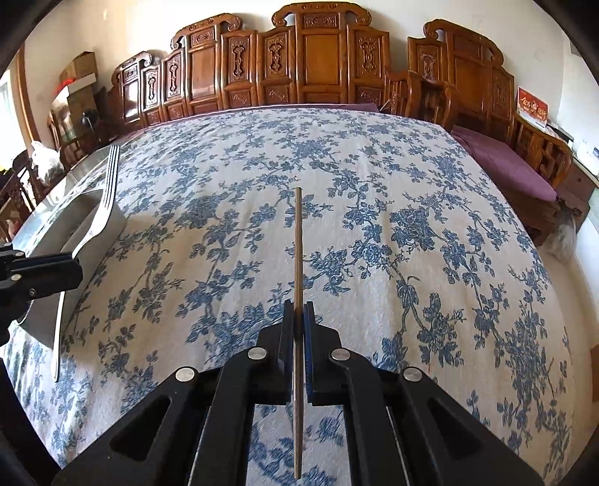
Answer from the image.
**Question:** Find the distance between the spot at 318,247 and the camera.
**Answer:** That's 19.8 centimeters.

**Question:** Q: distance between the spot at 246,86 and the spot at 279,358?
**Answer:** Estimated: 138.6 centimeters.

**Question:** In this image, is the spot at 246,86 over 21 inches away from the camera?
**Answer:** yes

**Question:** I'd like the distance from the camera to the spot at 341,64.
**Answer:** It's roughly 86.9 centimeters from the lens.

